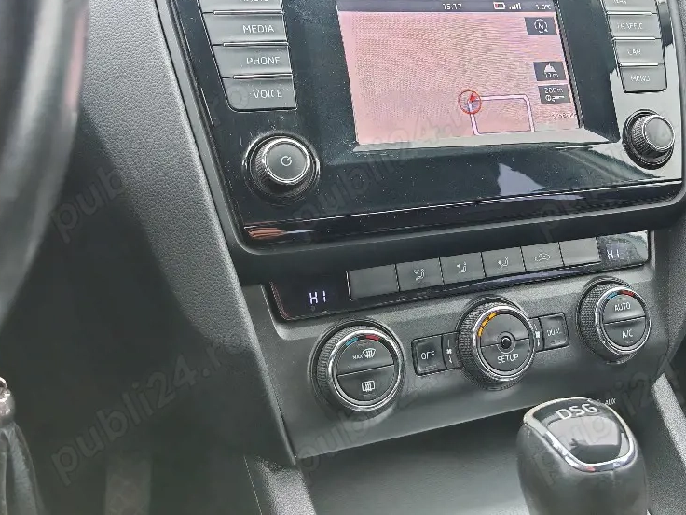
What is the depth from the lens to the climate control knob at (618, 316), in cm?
39.5
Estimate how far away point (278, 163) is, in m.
0.317
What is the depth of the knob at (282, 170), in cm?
32.3
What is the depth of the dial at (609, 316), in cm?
39.5
